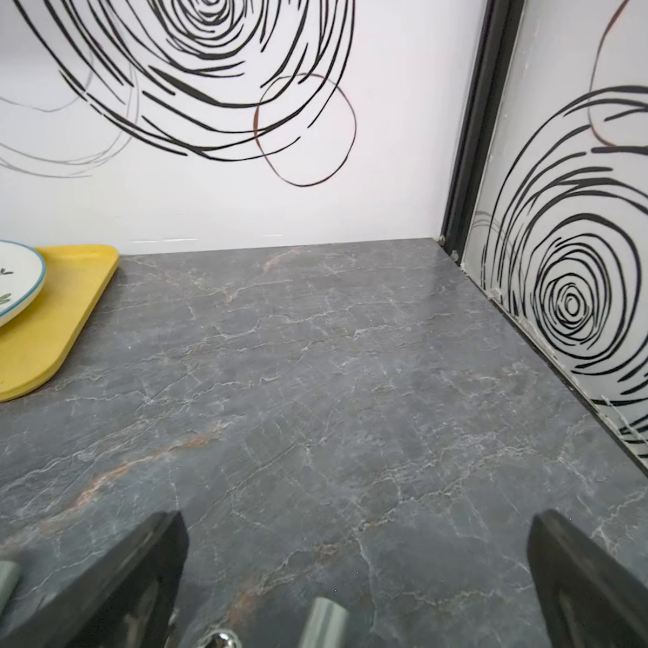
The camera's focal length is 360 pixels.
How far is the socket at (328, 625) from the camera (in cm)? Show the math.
True size ~ 1.7 cm
Endpoints: (307, 621), (345, 628)
Size in the image = sqrt((345 - 307)**2 + (628 - 621)**2) = 39 px
Distance from the camera = focal length * true size / size in the image = 360 * 1.7 / 39 = 15.7 cm
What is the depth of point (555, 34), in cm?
35.7
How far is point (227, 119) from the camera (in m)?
0.414
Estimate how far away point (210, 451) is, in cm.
23.5
